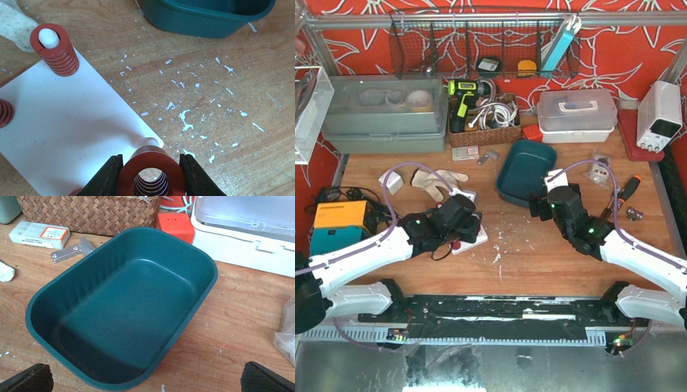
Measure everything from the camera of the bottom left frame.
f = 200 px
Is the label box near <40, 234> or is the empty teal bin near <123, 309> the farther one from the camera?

The label box sits farther back.

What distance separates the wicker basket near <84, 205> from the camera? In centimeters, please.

35.5 centimeters, roughly.

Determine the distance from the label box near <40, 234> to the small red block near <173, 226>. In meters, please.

Around 0.246 meters.

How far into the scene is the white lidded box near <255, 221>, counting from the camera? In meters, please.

Looks like 0.315 meters.

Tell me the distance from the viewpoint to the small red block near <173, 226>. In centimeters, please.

Its depth is about 35.0 centimeters.

